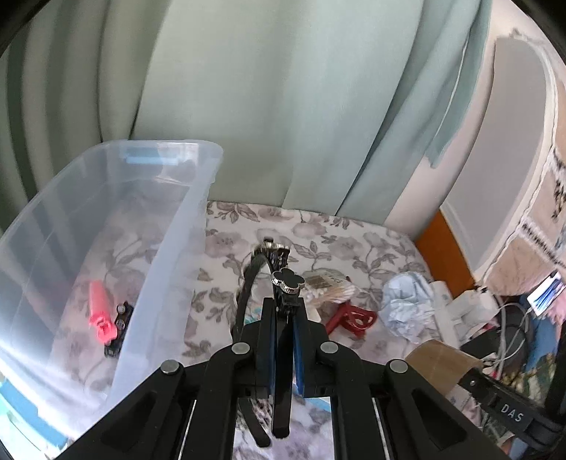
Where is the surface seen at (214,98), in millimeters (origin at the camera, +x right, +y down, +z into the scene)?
(-91, -178, 258)

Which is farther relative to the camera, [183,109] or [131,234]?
[131,234]

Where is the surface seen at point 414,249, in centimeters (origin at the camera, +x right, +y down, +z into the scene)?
(29.6, 4.0, 44.8)

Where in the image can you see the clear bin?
[163,273]

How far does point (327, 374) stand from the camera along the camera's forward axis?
0.217 ft

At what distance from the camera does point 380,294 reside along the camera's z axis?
1.109 ft

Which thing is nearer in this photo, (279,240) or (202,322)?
(202,322)

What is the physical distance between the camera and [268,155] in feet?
1.15

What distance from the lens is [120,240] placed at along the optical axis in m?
0.31

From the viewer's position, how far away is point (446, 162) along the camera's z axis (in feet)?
1.19

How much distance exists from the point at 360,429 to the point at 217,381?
4.5 cm

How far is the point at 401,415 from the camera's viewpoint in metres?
0.04

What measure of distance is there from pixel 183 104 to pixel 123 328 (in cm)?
29.2

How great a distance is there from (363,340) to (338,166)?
0.27m

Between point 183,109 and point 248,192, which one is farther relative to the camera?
point 248,192

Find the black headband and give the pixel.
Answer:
[259, 280]

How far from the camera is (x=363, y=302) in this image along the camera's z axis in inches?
12.62

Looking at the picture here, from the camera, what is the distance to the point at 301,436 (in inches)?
6.58

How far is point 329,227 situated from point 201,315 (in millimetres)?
285
